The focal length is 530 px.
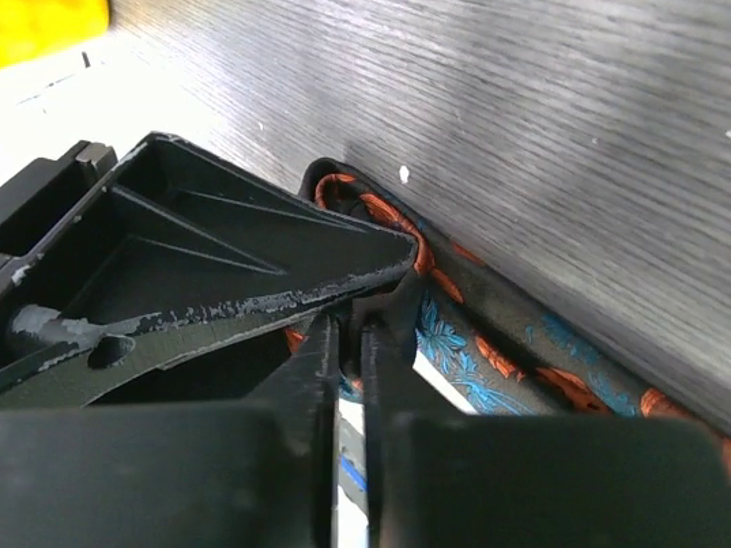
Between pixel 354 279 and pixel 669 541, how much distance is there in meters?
0.111

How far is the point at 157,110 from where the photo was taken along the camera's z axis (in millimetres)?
292

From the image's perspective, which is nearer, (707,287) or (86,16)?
(707,287)

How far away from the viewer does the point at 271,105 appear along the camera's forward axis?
0.187 meters

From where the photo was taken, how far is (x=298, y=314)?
0.135 m

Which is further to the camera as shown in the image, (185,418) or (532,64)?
(532,64)

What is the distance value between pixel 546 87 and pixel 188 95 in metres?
0.192

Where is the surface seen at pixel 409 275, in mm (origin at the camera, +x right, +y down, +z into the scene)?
(12, 0, 148)

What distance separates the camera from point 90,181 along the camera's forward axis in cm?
14.5

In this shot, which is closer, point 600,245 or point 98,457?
point 98,457

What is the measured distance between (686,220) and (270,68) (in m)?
0.135

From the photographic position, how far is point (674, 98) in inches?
3.26

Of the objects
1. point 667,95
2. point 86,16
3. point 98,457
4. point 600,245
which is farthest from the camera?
point 86,16

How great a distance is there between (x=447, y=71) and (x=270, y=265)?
6.4cm

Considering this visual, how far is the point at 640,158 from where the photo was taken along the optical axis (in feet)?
0.302

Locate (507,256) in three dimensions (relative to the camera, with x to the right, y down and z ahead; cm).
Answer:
(3.5, -0.4, 13.1)

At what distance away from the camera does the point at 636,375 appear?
117 mm

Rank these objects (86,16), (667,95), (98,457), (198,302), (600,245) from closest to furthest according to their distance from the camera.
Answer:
(98,457)
(667,95)
(600,245)
(198,302)
(86,16)

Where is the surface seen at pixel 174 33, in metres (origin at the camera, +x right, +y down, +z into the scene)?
(-0.081, -0.102, 0.222)

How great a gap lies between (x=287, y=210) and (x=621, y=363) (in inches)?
3.65

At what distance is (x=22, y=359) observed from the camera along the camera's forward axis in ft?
0.355

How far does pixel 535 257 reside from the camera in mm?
124

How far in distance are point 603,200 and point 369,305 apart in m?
0.064
